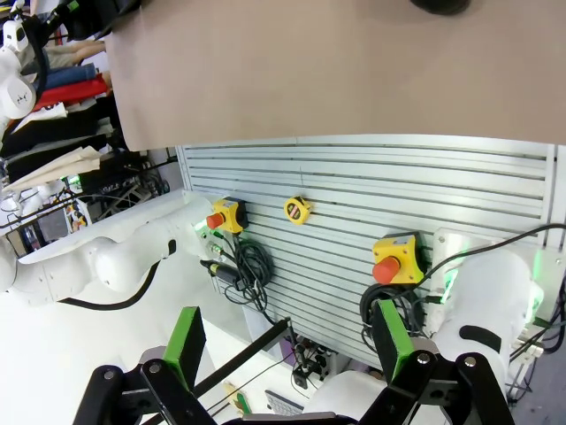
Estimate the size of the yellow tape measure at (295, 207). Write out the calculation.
Real size ≈ 6.0 cm
Edges: (288, 200), (306, 219)
Apparent size = √((306 - 288)² + (219 - 200)²) = 26 px
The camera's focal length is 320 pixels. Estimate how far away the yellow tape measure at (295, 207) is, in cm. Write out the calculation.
Distance = focal length × real size / apparent size = 320 × 6.0 / 26 = 73.8 cm
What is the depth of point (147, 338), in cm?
180.9
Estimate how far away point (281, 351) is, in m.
1.008
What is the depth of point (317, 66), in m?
0.397
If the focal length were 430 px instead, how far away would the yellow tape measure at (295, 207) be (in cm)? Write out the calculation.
Distance = focal length × real size / apparent size = 430 × 6.0 / 26 = 99.2 cm
